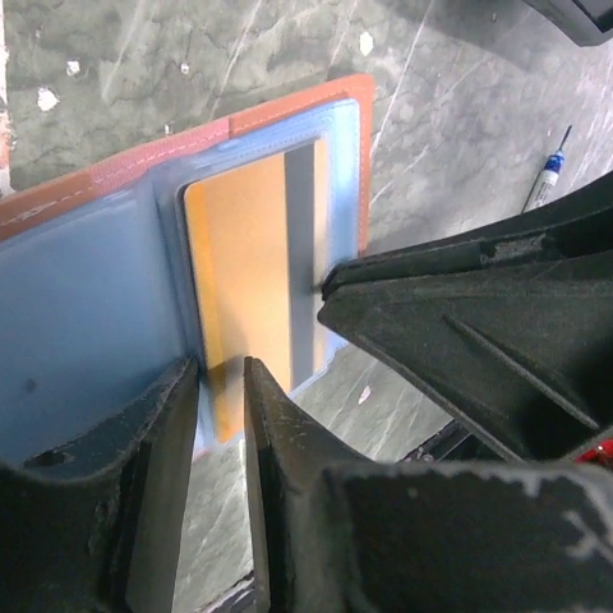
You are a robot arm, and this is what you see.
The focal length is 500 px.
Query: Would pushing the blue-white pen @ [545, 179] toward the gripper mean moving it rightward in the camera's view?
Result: No.
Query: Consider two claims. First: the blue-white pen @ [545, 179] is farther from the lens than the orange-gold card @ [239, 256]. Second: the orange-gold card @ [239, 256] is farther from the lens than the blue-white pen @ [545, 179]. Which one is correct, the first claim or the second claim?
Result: The first claim.
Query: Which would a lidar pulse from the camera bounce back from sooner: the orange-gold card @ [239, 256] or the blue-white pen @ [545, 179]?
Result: The orange-gold card.
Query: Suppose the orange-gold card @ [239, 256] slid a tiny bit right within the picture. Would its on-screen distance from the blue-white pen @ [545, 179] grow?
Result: No.
